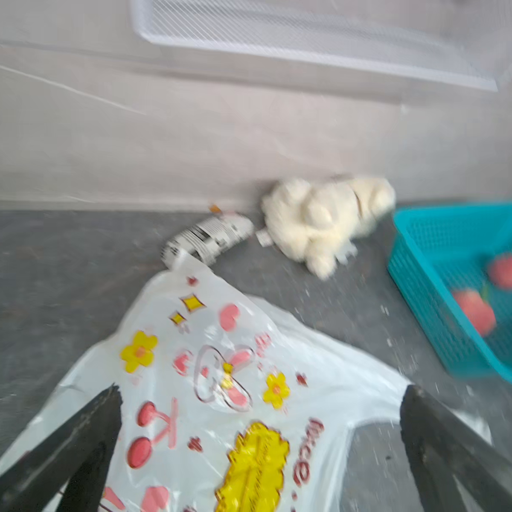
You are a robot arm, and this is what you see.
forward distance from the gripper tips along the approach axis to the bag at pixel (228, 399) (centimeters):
14.6
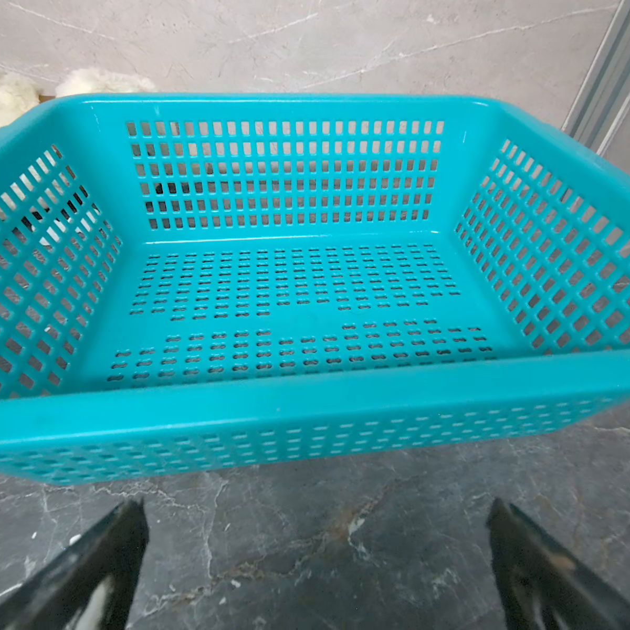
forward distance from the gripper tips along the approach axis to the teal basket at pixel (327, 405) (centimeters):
1.4
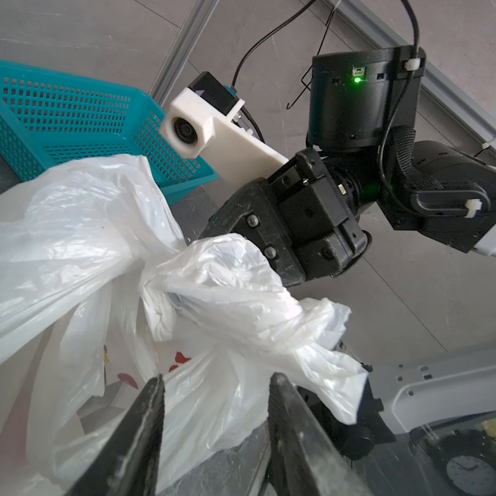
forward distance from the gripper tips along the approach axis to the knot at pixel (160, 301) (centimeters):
3.8
